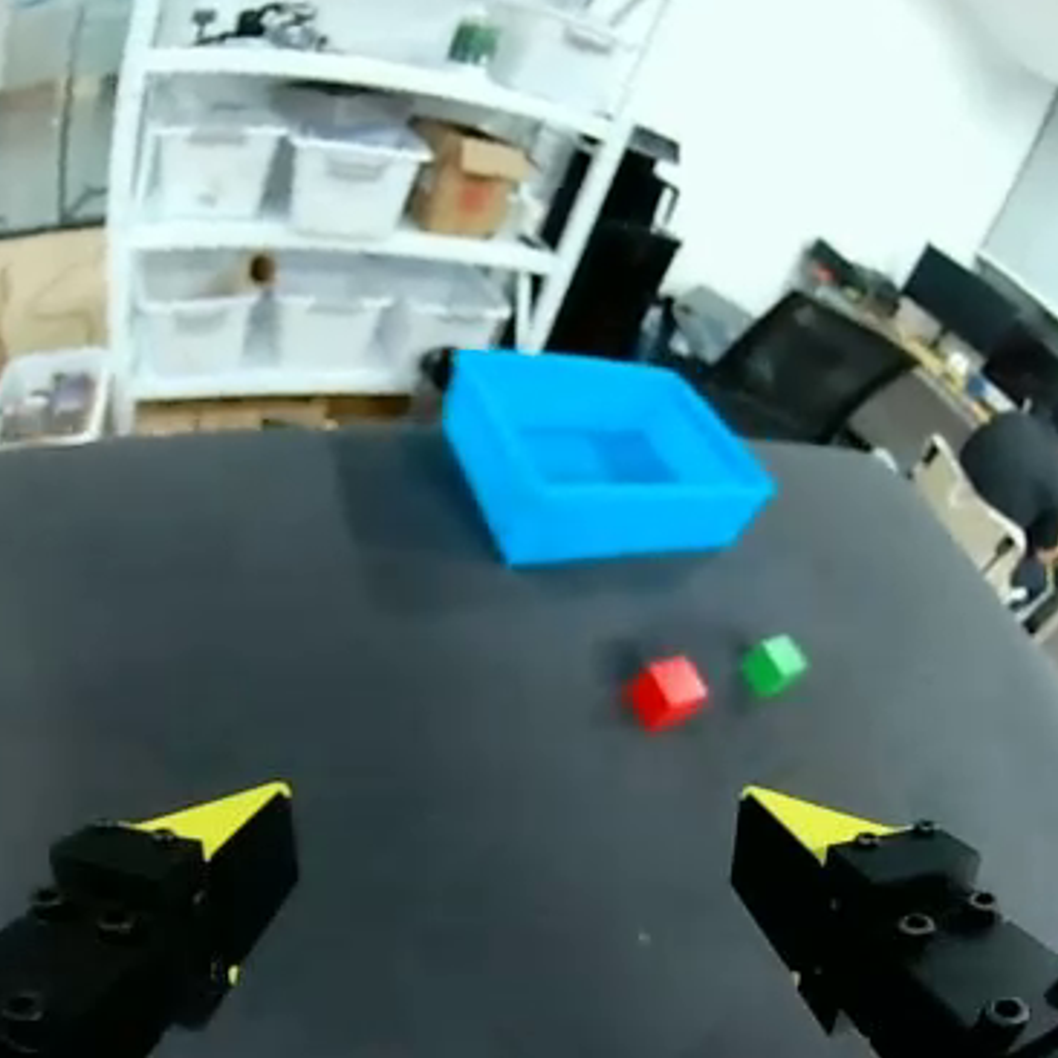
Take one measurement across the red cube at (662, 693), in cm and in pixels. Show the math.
True size ≈ 4.5 cm
Edges: (634, 710), (699, 673)
Size in pixels = √((699 − 634)² + (710 − 673)²) = 75 px
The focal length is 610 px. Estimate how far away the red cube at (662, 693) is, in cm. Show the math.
Depth = focal length × true size ÷ size in pixels = 610 × 4.5 ÷ 75 = 36.6 cm
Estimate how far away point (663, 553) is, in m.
0.473
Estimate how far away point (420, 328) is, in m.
1.480
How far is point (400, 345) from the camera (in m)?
1.513
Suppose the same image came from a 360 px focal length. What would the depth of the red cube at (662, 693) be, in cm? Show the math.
Depth = focal length × true size ÷ size in pixels = 360 × 4.5 ÷ 75 = 21.6 cm
